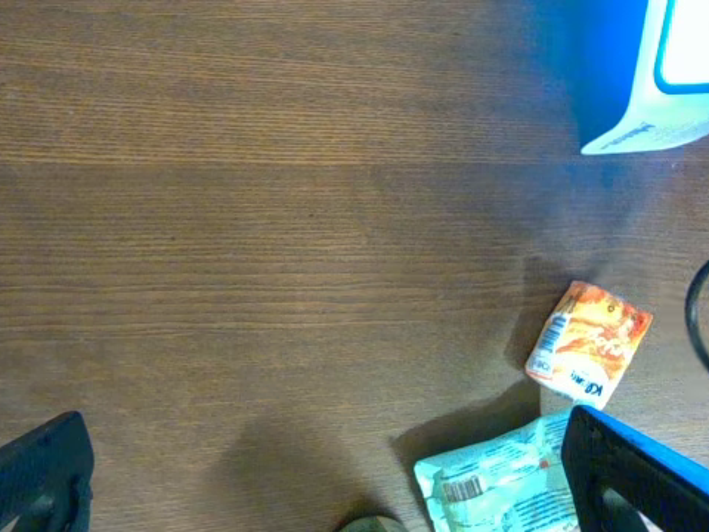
1. How far in front of the tool tip does the packet located at 597,327 sit along the gripper's axis, ignoring sideways offset? (in cm) Digits only.
20.0
2. Lateral offset, tool tip to the packet located at 597,327? (in cm) Digits only. Count right as positive.
+17.9
